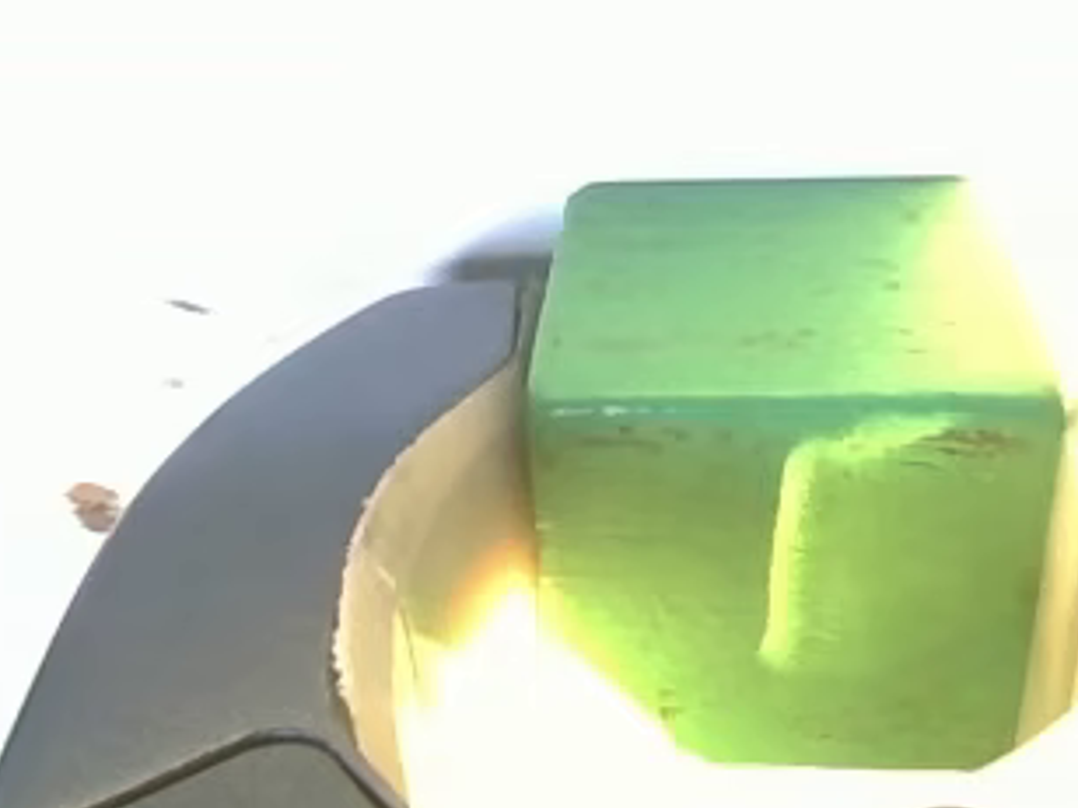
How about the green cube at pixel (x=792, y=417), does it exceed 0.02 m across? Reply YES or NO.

YES

